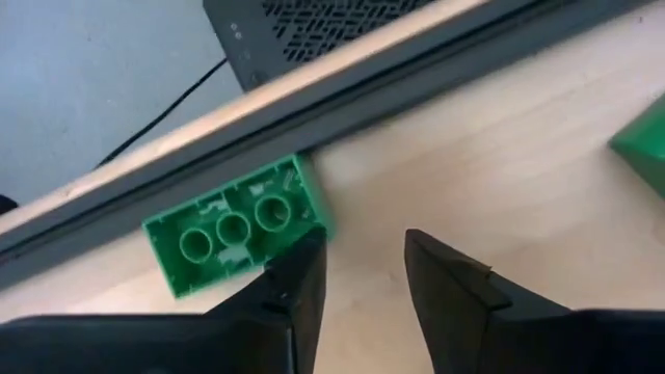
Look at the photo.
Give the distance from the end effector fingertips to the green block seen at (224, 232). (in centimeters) 5.1 cm.
